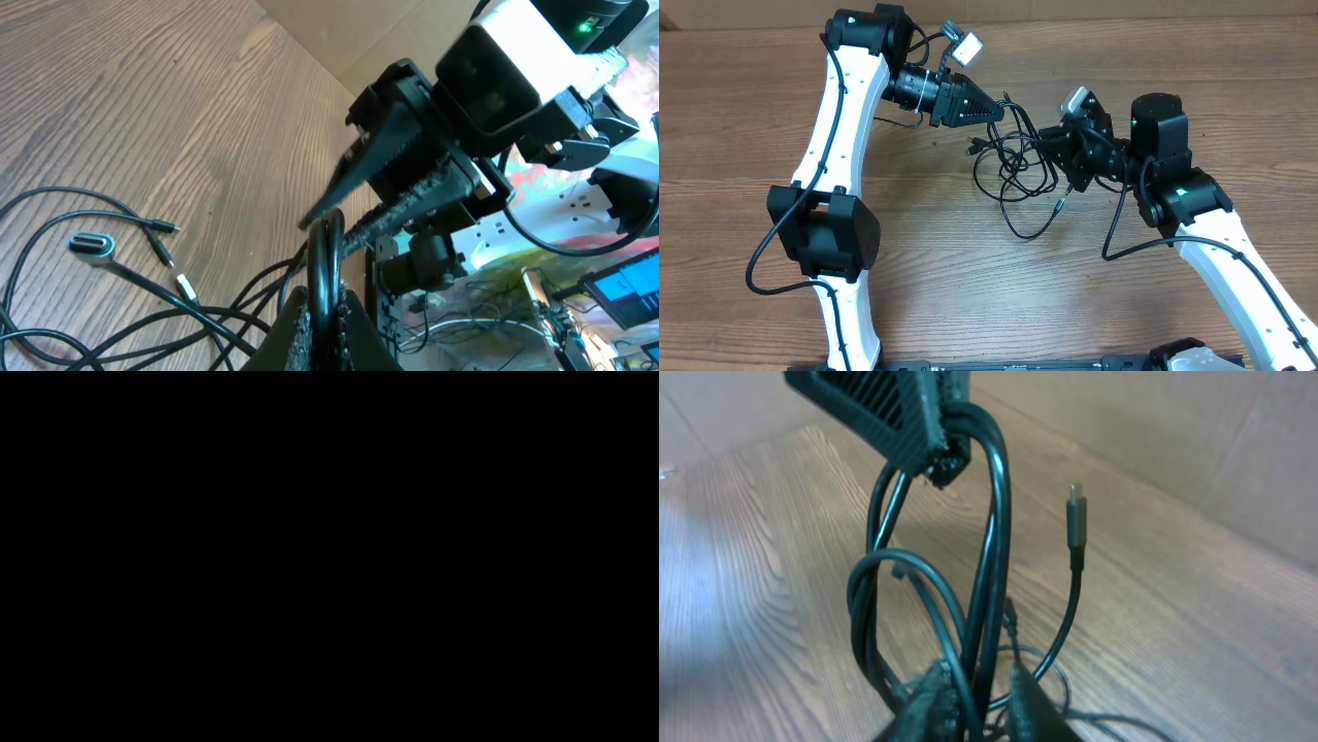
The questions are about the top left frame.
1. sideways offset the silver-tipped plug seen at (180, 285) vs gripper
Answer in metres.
left 0.157
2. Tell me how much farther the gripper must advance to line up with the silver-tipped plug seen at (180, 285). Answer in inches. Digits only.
7.8
